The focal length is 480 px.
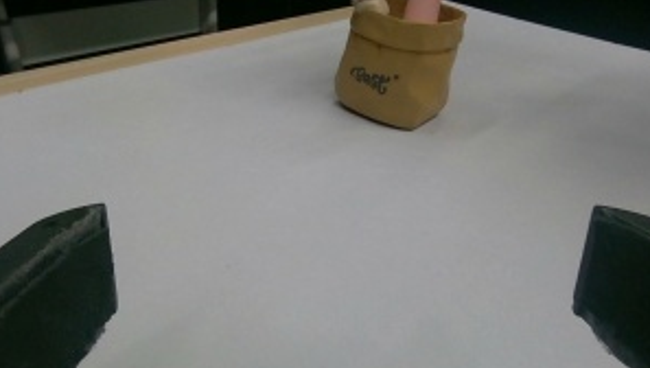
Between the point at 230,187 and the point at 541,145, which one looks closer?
the point at 230,187

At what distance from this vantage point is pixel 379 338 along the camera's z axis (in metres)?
0.186

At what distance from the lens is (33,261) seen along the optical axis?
0.062m

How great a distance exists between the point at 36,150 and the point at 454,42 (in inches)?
10.87

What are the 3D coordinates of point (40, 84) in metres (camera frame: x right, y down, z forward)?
(-0.223, -0.078, 0.359)

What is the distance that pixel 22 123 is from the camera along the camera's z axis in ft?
0.998

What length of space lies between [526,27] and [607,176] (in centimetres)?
39.2

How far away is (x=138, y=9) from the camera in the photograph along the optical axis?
5.647 ft

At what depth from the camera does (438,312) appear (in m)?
0.201

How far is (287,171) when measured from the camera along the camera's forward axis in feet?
0.935

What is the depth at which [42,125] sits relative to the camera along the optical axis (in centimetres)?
30.5

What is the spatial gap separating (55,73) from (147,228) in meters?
0.236

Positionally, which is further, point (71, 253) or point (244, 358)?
point (244, 358)

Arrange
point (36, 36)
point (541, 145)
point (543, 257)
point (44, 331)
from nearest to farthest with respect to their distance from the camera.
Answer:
point (44, 331), point (543, 257), point (541, 145), point (36, 36)

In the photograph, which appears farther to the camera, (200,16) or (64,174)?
(200,16)

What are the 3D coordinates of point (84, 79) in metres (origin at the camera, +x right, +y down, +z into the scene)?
(-0.195, -0.084, 0.373)

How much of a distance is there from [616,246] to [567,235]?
19.3cm

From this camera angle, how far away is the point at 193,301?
0.192 meters

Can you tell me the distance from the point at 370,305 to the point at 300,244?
4.8cm

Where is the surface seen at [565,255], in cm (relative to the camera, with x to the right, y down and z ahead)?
(12.0, 3.6, 24.3)

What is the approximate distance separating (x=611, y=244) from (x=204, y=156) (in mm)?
243

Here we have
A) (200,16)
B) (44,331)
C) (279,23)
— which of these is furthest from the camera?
(200,16)

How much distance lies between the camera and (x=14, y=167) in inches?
10.27
